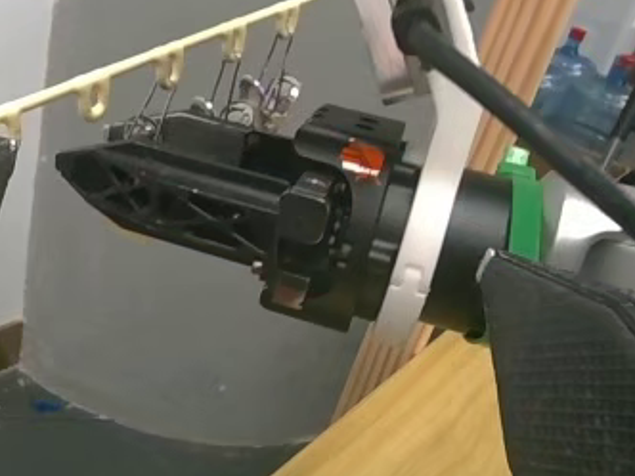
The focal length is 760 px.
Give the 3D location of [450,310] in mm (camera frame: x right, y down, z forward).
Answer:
(36, 20, 221)

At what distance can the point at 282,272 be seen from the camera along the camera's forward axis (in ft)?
0.712

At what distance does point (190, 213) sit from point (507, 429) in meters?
0.131

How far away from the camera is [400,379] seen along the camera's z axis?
0.552 m

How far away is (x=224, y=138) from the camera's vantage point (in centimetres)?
23.2

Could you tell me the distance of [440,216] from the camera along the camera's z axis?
21.4 centimetres

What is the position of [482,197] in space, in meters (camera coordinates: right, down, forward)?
(0.045, -0.011, 0.219)

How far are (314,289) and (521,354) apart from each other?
12.2cm

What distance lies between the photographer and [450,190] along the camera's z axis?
215 mm

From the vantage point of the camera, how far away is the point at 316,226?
8.10 inches

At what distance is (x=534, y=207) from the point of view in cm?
22.1

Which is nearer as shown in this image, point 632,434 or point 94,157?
point 632,434

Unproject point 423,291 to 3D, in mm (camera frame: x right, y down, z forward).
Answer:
(28, 14, 216)

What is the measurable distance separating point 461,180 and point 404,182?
16 mm

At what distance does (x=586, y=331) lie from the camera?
0.089 meters

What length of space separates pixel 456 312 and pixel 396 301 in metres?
0.017

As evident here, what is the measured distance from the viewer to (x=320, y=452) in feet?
1.589

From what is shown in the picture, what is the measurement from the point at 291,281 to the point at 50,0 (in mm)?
790

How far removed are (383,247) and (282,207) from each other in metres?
0.031
